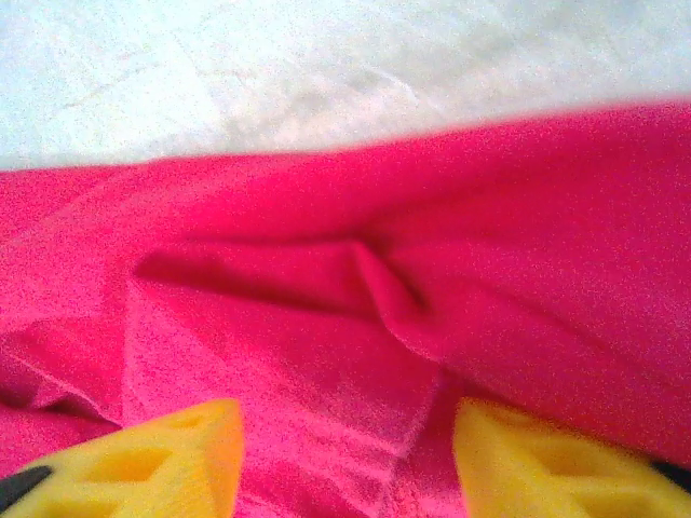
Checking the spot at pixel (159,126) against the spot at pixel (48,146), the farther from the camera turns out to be the spot at pixel (48,146).
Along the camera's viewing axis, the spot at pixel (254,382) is 117 millimeters out.
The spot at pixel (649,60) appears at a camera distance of 91 millimeters.
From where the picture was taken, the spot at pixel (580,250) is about 88 millimeters away.
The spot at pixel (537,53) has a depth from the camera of 100 millimeters.
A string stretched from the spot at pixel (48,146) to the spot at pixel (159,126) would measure 72 millimeters.
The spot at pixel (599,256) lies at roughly 87 millimeters from the camera.
